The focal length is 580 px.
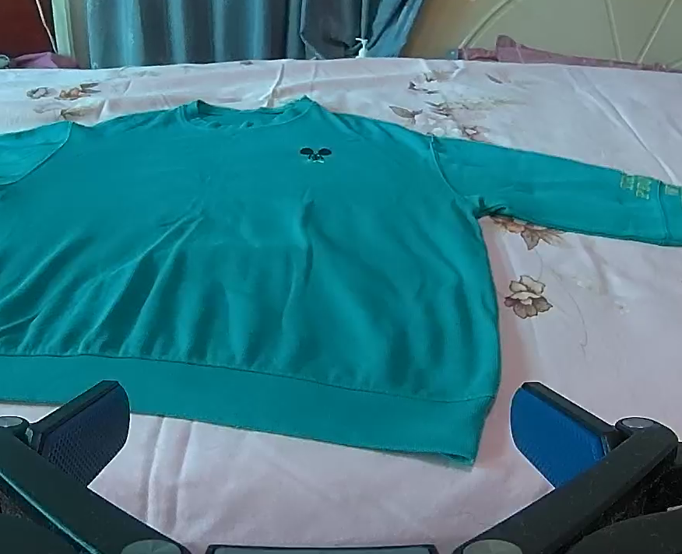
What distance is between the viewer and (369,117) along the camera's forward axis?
780mm

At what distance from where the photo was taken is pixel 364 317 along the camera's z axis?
0.426 metres

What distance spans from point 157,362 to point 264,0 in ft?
5.623

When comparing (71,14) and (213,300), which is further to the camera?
(71,14)

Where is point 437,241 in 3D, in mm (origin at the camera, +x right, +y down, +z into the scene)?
(86, -31, 515)

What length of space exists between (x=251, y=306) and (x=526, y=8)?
189.5 centimetres

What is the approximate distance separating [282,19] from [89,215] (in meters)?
1.543

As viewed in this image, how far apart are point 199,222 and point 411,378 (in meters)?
0.261

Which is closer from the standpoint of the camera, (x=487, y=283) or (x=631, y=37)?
(x=487, y=283)

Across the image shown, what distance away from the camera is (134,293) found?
0.431 metres

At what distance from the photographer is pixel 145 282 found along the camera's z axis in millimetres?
443

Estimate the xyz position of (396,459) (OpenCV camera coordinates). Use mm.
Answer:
(33, 108, 330)

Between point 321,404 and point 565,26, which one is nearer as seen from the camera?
point 321,404

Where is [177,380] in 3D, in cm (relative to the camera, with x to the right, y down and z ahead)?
(-10.7, 6.9, 36.8)

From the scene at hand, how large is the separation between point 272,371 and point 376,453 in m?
0.091

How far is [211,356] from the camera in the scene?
0.386 m

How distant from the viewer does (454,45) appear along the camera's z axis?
1.943 metres

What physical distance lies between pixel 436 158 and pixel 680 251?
11.73 inches

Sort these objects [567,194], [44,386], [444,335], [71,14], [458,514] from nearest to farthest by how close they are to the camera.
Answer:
[458,514]
[44,386]
[444,335]
[567,194]
[71,14]

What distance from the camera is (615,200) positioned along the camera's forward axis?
1.958 feet

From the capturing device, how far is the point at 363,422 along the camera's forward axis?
350 millimetres

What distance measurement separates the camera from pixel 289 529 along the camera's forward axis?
295 millimetres

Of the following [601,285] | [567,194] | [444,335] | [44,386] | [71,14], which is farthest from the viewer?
[71,14]
